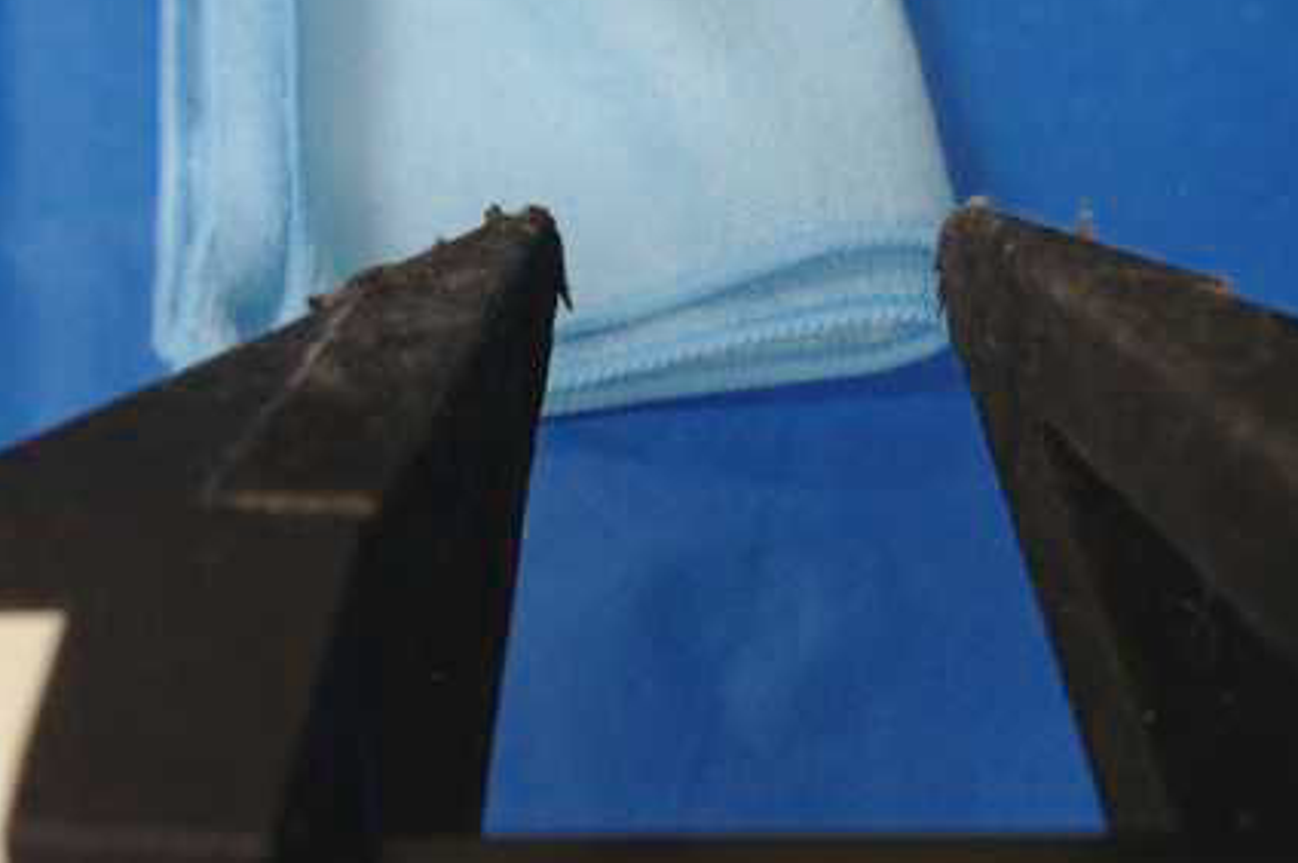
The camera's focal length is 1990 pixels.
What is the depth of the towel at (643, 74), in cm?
39.0
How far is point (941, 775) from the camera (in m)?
0.31
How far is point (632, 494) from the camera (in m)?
0.34
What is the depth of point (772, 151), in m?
0.37
